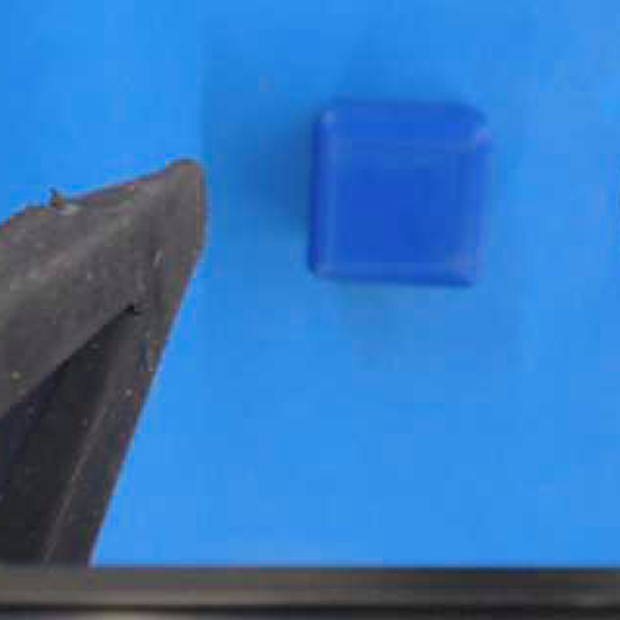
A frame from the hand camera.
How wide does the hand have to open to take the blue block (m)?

0.041m

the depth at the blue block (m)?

0.282m

